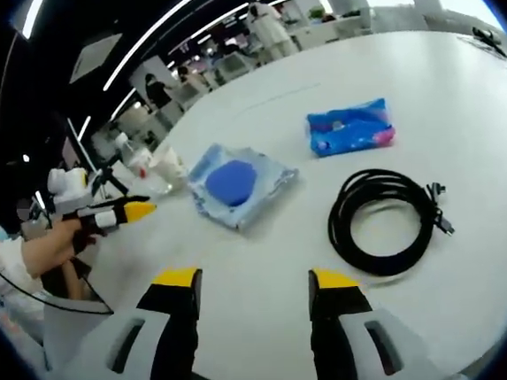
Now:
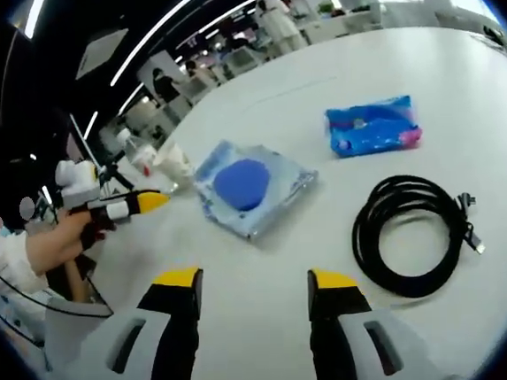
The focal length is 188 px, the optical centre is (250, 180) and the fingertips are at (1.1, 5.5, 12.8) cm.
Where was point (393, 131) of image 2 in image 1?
[369, 131]
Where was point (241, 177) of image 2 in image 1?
[231, 177]
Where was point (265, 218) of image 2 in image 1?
[252, 210]
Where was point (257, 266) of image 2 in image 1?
[246, 254]
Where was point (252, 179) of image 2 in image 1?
[240, 178]
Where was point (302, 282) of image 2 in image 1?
[295, 275]
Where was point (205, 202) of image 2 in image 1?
[198, 200]
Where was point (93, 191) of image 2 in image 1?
[83, 199]
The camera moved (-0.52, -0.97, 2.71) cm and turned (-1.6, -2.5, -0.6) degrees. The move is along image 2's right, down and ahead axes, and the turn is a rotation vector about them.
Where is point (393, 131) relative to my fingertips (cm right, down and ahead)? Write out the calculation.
In image 1: (369, 131)
Lens distortion: too large to triangulate
Estimated depth: about 17.6 cm
Right of the camera: about 17.6 cm
Down from the camera: about -6.1 cm
Offset = (right, down, depth) - fingertips = (17.6, -6.1, 17.6) - (1.1, 5.5, 12.8) = (16.5, -11.6, 4.8) cm
Between the fingers? no
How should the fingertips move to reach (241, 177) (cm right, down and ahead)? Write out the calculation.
In image 1: (231, 177)
Lens distortion: small
Without the rotation = (231, 177) rotated by (1.6, 2.5, 0.6) degrees = (239, 172)
Shift in y = 172 - 177 = -5 px, too small to triangulate
Estimated depth: about 27.1 cm
Right of the camera = (x - centre x) * depth / focal length = (241 - 250) * 27.1 / 188 = -1.3 cm
Down from the camera = (y - centre y) * depth / focal length = (177 - 180) * 27.1 / 188 = -0.4 cm
Offset = (right, down, depth) - fingertips = (-1.3, -0.4, 27.1) - (1.1, 5.5, 12.8) = (-2.4, -5.9, 14.3) cm
Between the fingers? no
